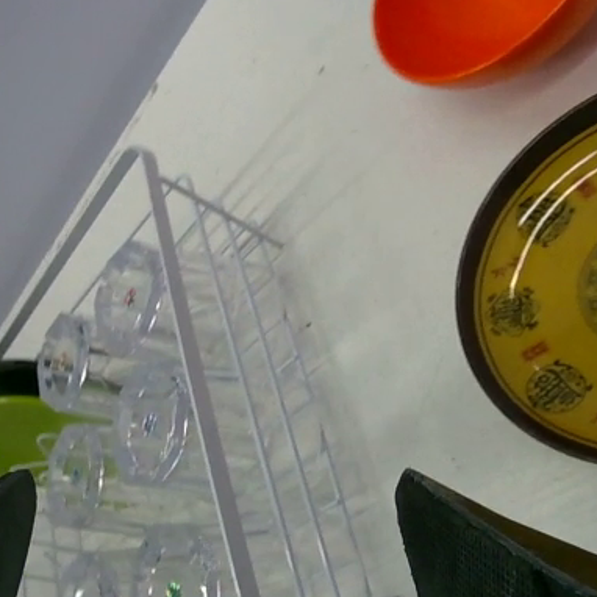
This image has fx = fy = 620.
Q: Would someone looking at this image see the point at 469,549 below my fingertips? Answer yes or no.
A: Yes.
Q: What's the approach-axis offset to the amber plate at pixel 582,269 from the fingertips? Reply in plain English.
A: In the pointing direction, the distance still to close between the jaws and the amber plate at pixel 582,269 is 110 millimeters.
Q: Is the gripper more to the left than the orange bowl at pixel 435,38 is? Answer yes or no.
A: Yes.
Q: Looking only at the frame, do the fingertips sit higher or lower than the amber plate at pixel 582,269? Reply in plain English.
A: In the frame, the fingertips appear lower than the amber plate at pixel 582,269.
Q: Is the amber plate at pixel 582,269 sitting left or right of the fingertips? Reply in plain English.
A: The side of the gripper that the amber plate at pixel 582,269 is on is the right.
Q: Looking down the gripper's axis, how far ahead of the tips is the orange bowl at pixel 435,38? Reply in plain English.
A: Moving straight along its axis, the tool tip reaches the level of the orange bowl at pixel 435,38 after 220 millimeters.
